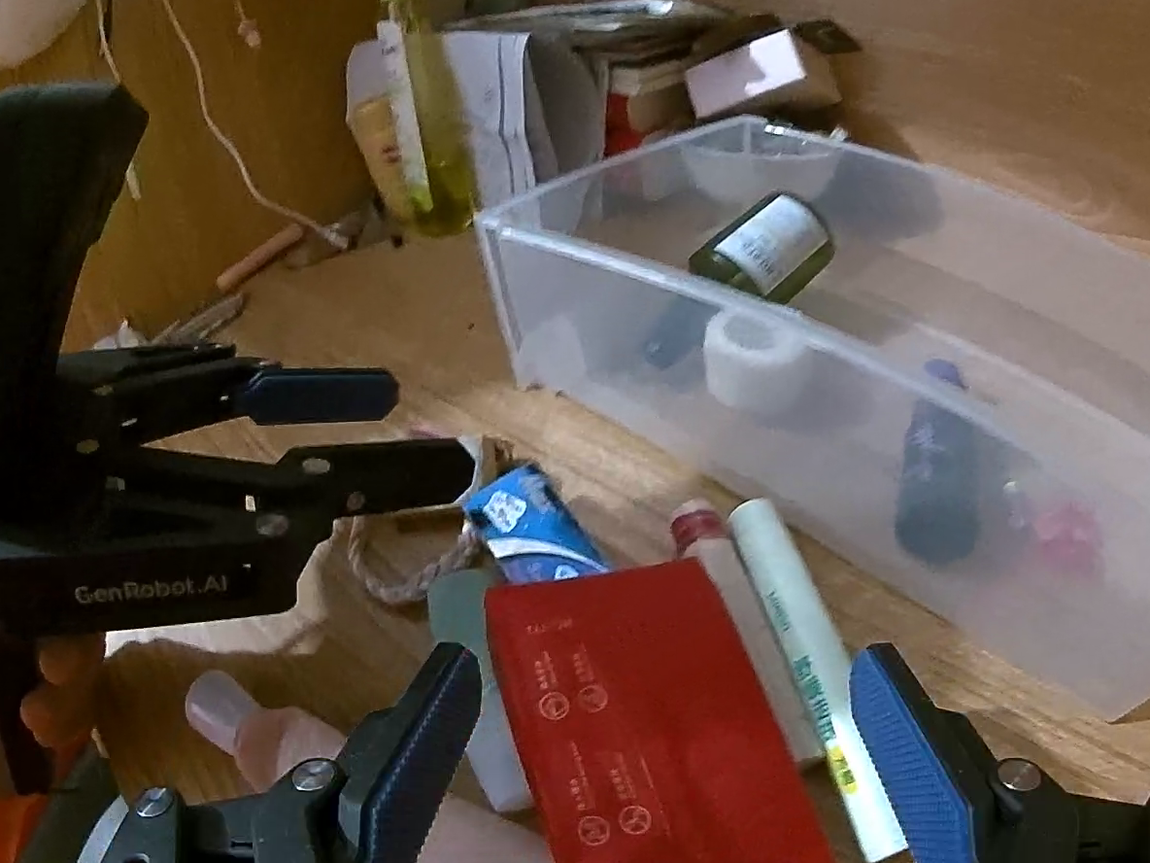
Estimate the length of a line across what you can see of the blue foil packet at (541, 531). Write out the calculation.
Physical span ≈ 2.7 cm
Endpoints: (495, 565), (569, 511)
Span in the image = √((569 - 495)² + (565 - 511)²) = 92 px
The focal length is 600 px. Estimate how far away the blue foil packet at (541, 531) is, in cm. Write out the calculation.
Distance from the camera = focal length × physical span / span in the image = 600 × 2.7 / 92 = 17.6 cm
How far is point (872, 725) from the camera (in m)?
0.099
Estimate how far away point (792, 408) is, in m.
0.150
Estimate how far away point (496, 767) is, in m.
0.130
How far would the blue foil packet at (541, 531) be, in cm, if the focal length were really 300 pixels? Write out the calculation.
Distance from the camera = focal length × physical span / span in the image = 300 × 2.7 / 92 = 8.8 cm
